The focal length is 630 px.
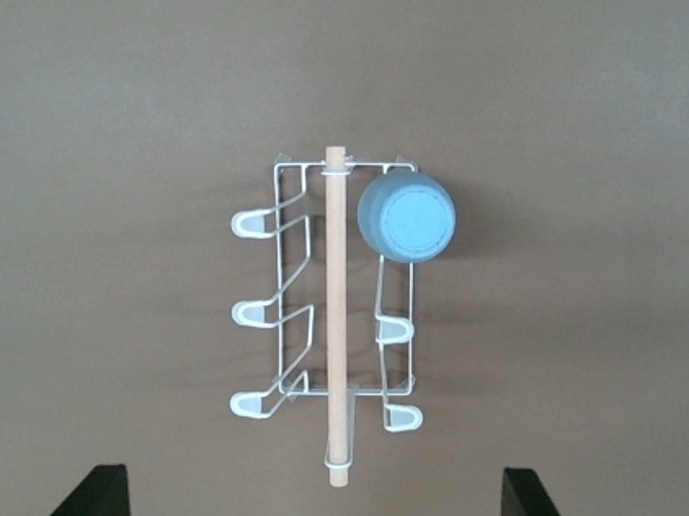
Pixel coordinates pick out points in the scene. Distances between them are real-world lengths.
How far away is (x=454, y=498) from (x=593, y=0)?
505mm

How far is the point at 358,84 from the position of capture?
0.591 meters

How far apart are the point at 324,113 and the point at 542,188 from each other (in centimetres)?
21.9

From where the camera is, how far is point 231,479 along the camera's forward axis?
665mm

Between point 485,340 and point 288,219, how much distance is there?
0.228 metres

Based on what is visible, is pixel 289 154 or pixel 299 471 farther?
pixel 299 471

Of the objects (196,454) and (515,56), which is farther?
(196,454)

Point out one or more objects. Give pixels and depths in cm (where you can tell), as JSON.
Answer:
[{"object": "rack", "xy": [325, 304]}, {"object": "cup", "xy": [404, 217], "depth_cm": 44.8}]

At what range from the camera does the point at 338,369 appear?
17.84 inches

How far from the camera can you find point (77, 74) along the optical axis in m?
0.603

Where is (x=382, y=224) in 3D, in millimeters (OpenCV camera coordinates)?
(27, -24, 452)

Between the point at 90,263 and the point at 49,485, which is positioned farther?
the point at 49,485

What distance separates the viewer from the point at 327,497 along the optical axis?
2.174 ft

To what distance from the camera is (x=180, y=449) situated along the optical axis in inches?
26.04

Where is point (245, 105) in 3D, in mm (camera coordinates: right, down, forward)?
(-93, -144, 600)

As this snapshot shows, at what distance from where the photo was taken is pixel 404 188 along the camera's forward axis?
0.447 m

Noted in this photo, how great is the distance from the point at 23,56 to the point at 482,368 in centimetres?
53.6

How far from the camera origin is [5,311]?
25.38 inches
